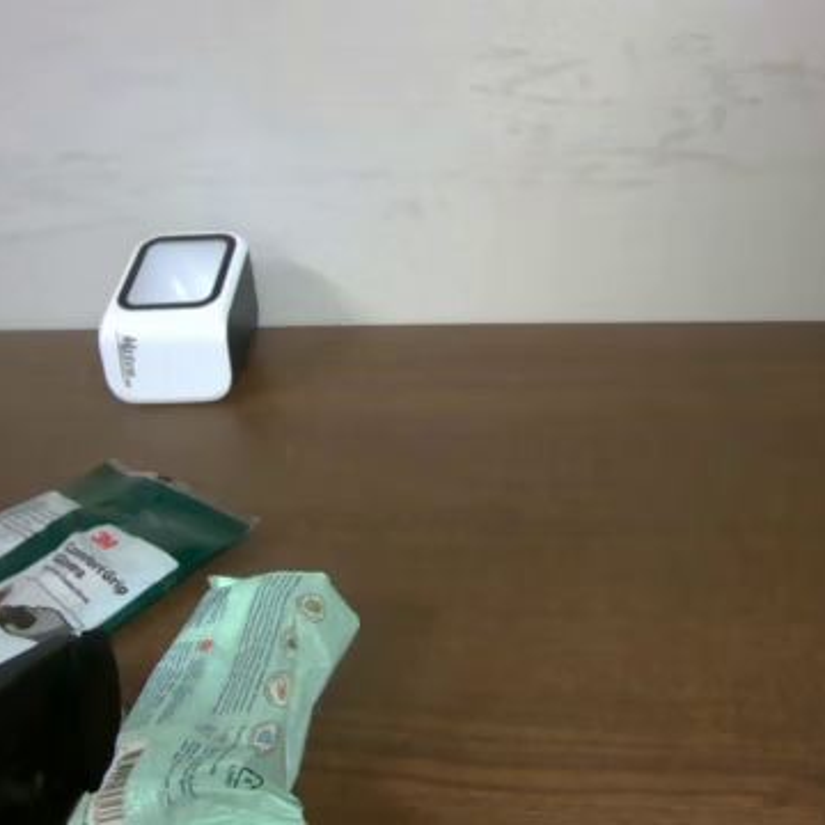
**Question:** For alignment with the mint wipes pack at column 211, row 736, how much vertical motion in the tool frame does the gripper need? Use a full sentence.
**Answer:** In the tool frame, the mint wipes pack at column 211, row 736's up/down displacement from the approach line is 12.9 centimetres down.

**Question:** Suppose you drive the end effector forward by 20 centimetres. Would you still come up short of the mint wipes pack at column 211, row 736? (yes/no)
**Answer:** No

**Question:** Sideways move to line up with the mint wipes pack at column 211, row 736, please. Use a full sentence.
**Answer:** For the fingers to line up with the mint wipes pack at column 211, row 736, the hand should shift 8.4 centimetres left.

